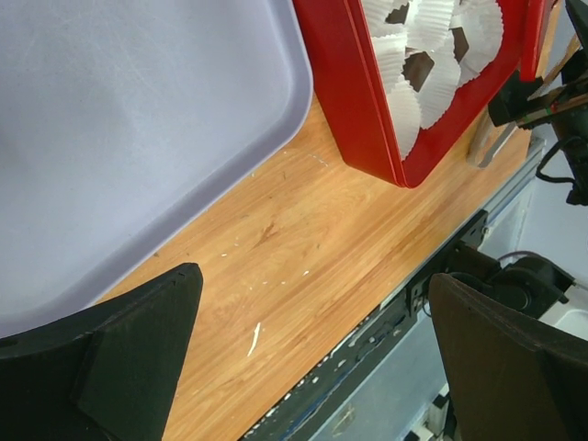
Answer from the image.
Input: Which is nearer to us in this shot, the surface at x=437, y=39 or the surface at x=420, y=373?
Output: surface at x=437, y=39
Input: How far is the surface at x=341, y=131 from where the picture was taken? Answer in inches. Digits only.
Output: 11
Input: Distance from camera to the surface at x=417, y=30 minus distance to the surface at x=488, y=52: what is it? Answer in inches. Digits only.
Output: -2
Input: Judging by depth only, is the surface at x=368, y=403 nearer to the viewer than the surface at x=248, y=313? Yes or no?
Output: no
